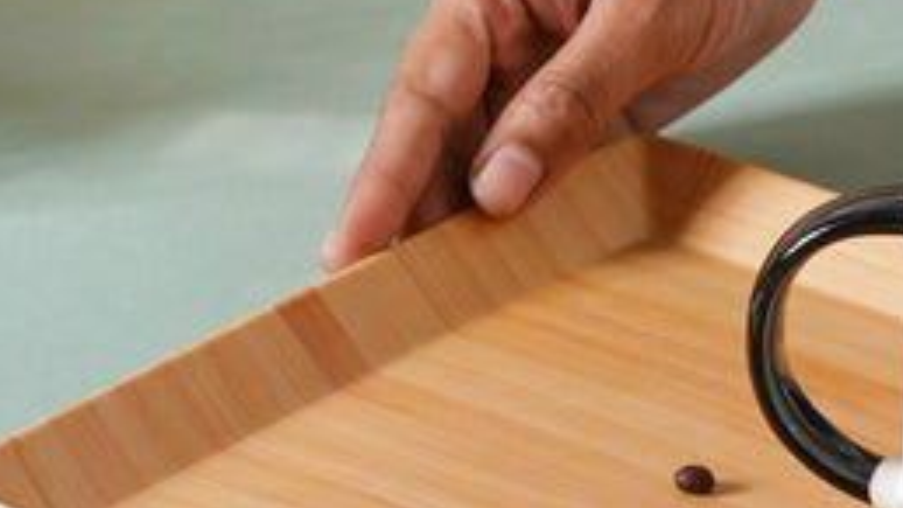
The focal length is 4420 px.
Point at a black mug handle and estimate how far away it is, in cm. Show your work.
Location: (771, 331)
Edge pixels: (799, 457), (838, 197)
Size in pixels = √((838 - 799)² + (457 - 197)²) = 263 px
Physical size ≈ 5.2 cm
Depth = focal length · physical size / size in pixels = 4420 · 5.2 / 263 = 87.4 cm
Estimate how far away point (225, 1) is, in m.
1.220
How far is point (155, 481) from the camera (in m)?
0.943
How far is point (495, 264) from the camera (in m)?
1.029
